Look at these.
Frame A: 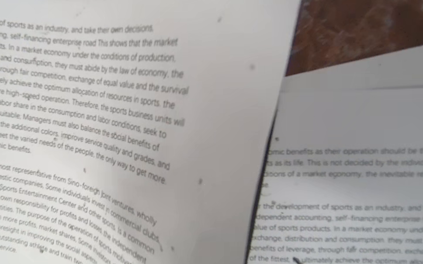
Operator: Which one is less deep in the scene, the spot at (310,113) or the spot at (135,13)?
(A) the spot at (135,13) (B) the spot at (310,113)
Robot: A
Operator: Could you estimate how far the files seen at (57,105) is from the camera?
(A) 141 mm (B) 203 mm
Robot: A
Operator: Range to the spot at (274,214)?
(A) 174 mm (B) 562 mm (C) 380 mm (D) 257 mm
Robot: A
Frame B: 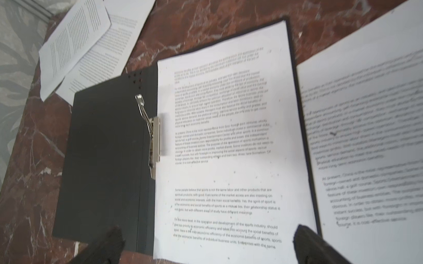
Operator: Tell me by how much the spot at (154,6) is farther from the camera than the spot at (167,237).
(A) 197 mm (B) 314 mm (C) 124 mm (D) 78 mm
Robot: C
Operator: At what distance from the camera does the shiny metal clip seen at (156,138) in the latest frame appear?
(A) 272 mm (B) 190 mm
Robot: A
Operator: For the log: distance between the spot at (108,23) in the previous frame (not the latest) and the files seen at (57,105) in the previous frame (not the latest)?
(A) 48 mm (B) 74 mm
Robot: A
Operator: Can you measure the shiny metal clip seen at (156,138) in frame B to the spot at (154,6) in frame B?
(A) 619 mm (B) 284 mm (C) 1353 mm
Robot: B
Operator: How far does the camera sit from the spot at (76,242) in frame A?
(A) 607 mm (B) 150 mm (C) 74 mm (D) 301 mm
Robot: B
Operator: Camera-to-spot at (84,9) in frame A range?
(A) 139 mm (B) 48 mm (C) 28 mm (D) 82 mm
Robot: A
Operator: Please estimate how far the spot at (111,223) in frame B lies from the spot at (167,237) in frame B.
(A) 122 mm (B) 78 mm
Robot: A
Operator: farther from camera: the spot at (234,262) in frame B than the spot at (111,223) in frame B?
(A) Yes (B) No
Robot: B
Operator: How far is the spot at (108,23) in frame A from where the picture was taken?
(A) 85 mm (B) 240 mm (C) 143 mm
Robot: C
